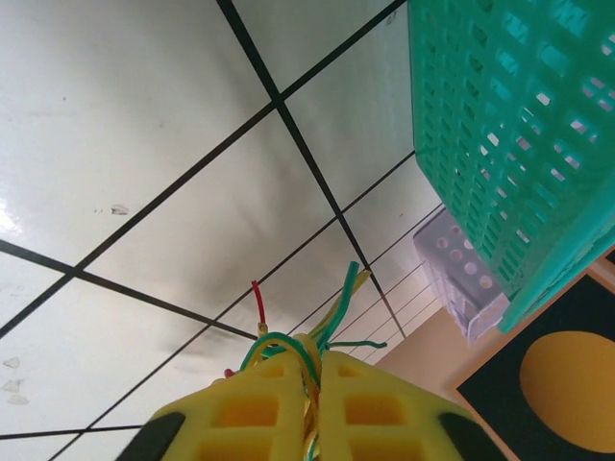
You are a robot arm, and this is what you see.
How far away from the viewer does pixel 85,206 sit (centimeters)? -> It's 12.5 centimetres away.
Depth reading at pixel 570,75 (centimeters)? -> 8.6 centimetres or so.
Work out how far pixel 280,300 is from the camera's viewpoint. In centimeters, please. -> Around 26.2 centimetres.
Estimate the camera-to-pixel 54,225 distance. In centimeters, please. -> The camera is 12.4 centimetres from pixel 54,225.
